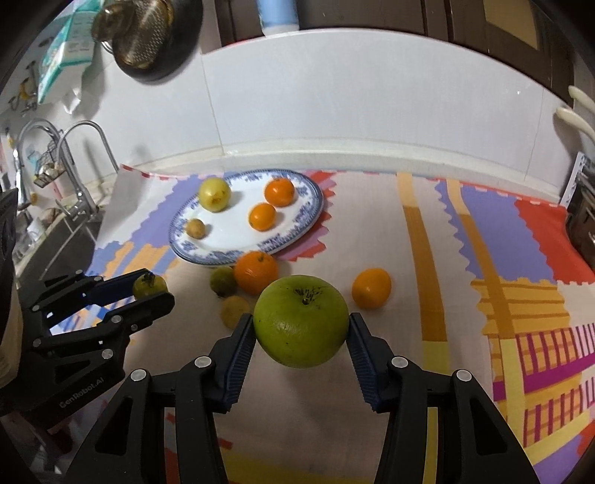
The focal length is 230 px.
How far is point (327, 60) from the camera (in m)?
0.236
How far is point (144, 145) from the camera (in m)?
0.392
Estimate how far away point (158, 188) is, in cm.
41.1
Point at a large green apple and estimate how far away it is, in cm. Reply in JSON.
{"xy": [301, 321], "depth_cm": 9.4}
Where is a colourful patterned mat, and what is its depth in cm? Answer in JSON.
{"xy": [465, 261], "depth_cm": 21.1}
